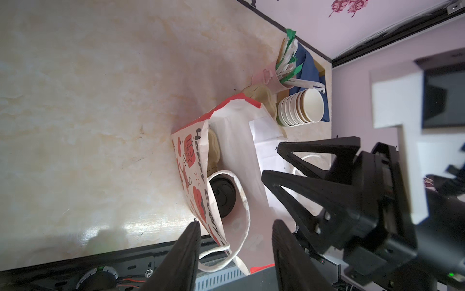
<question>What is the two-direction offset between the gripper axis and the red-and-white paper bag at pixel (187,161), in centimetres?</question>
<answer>The gripper should go 7.7 cm to the left and 6.2 cm down.</answer>
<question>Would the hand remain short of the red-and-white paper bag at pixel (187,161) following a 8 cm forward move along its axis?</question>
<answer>yes</answer>
